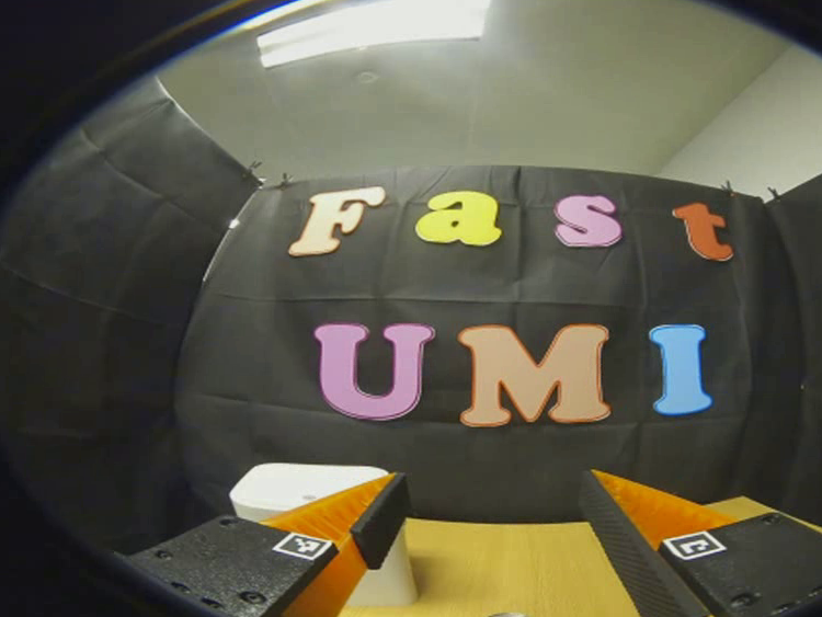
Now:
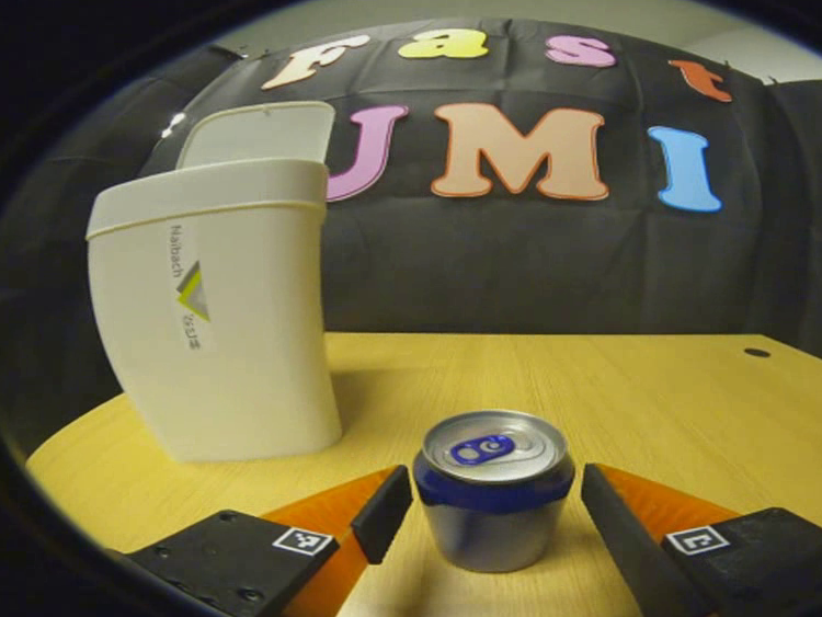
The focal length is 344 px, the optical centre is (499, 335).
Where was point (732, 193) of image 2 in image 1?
[723, 384]
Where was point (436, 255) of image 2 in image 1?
[465, 470]
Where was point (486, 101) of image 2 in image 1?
[502, 321]
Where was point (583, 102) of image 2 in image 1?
[590, 311]
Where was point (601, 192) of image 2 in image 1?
[603, 412]
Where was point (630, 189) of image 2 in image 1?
[630, 401]
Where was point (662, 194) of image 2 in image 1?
[658, 404]
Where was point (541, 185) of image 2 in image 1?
[553, 413]
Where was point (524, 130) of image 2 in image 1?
[537, 357]
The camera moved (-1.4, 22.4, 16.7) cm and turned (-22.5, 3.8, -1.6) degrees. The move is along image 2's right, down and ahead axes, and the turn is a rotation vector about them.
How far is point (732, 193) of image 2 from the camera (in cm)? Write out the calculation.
In image 1: (723, 384)
Lens distortion: too large to triangulate
Depth ≈ 55.2 cm
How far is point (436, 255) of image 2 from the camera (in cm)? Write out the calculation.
In image 1: (465, 470)
Lens distortion: too large to triangulate
Depth ≈ 66.3 cm
